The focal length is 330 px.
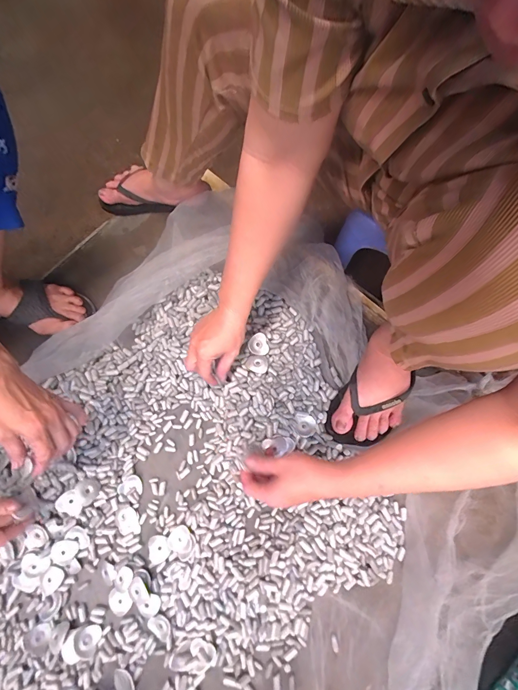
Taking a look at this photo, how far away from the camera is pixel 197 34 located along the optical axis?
1.025 feet

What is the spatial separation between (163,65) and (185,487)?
56.4 cm

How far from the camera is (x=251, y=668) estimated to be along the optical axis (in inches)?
17.26

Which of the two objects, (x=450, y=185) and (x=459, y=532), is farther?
(x=459, y=532)

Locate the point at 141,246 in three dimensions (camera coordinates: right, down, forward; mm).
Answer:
(-234, -197, 651)

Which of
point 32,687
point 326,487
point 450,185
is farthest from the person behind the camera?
point 32,687

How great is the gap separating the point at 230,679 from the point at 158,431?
344 mm

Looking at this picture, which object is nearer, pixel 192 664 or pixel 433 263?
pixel 433 263

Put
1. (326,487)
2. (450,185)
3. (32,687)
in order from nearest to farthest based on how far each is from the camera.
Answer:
(450,185), (326,487), (32,687)

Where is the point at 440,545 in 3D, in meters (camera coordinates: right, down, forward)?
(0.248, 0.274, 0.445)

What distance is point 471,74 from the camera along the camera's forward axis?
0.18 m

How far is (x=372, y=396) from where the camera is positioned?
1.624ft

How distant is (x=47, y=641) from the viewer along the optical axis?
1.495ft

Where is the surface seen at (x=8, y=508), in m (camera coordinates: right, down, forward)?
(-0.314, 0.204, 0.408)

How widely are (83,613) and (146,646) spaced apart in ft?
0.34

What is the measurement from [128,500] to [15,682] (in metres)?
0.25

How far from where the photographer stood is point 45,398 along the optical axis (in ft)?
1.29

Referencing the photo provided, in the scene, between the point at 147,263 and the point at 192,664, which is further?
the point at 147,263

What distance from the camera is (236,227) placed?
391 millimetres

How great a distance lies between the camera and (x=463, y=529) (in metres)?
0.46

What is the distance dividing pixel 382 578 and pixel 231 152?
2.115 feet

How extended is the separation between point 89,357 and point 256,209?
0.40 metres

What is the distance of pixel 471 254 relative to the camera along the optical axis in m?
0.19
